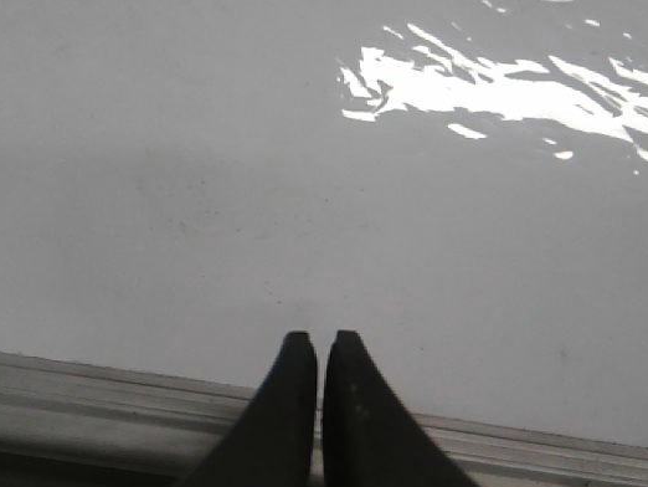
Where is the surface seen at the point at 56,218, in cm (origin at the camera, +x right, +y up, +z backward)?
(-7.0, 0.7, -16.0)

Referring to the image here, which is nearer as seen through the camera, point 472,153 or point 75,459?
point 75,459

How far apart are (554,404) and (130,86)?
0.466 ft

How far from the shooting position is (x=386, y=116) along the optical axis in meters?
0.17

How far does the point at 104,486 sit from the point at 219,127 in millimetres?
94

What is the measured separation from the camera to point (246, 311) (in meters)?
0.16

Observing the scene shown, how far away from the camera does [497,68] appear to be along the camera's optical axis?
17.8 cm

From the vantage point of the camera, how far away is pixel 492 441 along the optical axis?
16.1cm

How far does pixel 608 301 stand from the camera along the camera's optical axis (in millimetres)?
168

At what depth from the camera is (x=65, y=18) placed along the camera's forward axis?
0.562 ft

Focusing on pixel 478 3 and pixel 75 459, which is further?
pixel 478 3

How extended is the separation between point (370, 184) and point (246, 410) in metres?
0.09

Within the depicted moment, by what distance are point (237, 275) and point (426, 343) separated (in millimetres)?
53

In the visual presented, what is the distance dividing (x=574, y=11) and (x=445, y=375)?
0.371ft

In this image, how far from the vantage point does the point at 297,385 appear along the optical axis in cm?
9.2

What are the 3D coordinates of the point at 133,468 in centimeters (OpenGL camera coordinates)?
(-4.5, -5.3, -15.1)

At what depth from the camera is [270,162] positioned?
167mm

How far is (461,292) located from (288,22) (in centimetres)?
9.1

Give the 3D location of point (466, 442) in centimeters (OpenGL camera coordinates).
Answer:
(3.6, -5.0, -16.0)

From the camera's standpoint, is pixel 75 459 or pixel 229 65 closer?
pixel 75 459

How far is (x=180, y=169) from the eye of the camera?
0.17 metres
